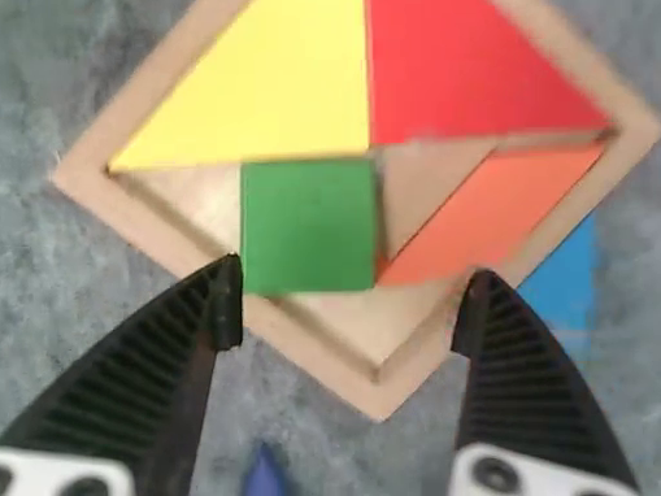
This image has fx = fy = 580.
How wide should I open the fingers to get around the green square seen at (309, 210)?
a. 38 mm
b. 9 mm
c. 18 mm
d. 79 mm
a.
